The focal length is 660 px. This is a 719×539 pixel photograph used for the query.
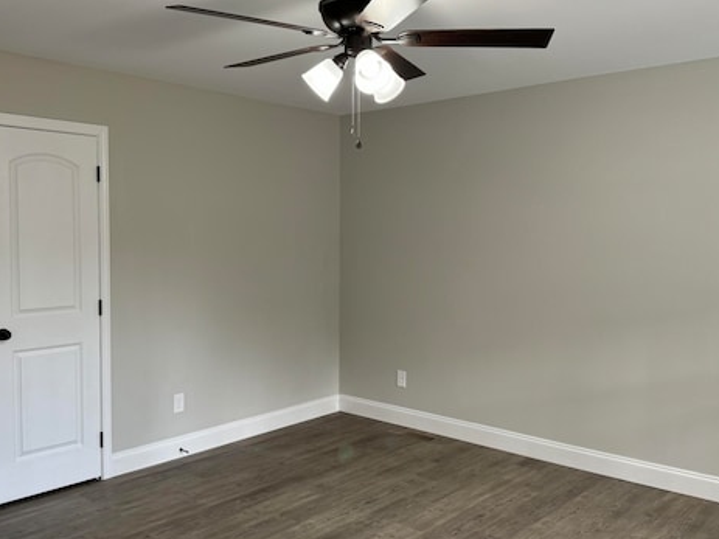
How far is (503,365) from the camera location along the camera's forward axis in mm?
4563

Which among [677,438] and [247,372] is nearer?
[677,438]

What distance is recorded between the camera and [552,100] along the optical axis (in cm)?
425

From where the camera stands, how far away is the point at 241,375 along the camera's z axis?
4804 mm

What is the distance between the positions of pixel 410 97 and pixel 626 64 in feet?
4.80

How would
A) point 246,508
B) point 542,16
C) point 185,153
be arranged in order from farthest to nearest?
1. point 185,153
2. point 246,508
3. point 542,16

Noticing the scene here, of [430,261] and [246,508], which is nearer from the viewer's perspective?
[246,508]

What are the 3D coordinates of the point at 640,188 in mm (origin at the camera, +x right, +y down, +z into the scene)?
(1669, -480, 3926)

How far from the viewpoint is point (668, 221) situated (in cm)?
383

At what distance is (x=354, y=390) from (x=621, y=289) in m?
2.34

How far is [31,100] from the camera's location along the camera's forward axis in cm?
362

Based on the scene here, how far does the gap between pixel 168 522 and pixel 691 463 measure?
2.91m

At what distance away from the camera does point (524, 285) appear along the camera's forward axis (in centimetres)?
444

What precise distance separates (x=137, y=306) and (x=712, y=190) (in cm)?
346

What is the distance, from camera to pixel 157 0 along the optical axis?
2714 millimetres

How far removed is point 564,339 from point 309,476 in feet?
6.00

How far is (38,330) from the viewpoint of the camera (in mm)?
3701

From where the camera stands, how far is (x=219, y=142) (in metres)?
4.57

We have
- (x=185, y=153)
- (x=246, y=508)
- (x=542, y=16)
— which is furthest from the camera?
(x=185, y=153)

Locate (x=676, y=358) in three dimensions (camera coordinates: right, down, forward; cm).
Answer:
(183, 51, 384)

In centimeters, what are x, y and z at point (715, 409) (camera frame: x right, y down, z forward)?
(199, 78, 372)

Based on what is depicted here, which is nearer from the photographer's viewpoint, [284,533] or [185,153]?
[284,533]

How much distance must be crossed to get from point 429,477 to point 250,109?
2803 millimetres
